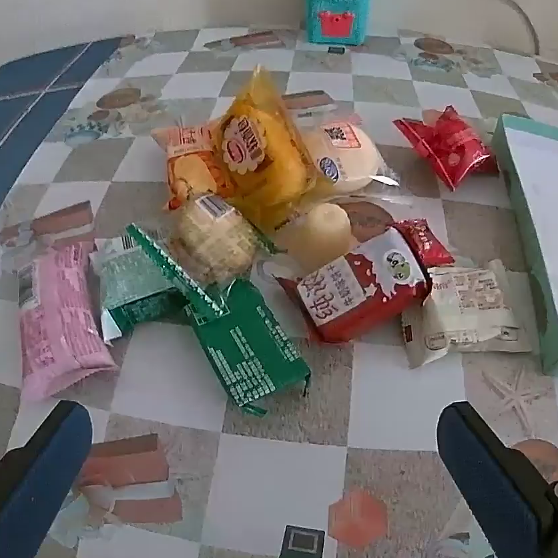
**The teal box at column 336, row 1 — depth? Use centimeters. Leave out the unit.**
38.4

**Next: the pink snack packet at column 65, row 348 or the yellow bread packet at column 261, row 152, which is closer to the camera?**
pink snack packet

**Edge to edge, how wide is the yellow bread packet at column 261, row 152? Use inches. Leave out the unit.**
2.2

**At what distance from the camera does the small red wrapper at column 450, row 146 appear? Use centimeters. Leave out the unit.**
26.9

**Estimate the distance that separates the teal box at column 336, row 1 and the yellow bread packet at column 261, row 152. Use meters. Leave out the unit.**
0.293

